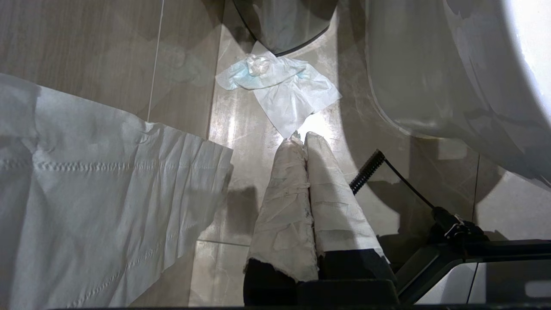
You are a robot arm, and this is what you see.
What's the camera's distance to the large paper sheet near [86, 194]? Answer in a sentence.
The depth is 106mm.
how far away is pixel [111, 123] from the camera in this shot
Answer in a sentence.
Pixel [111, 123] sits about 115mm away.
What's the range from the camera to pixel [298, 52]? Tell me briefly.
About 638mm from the camera.
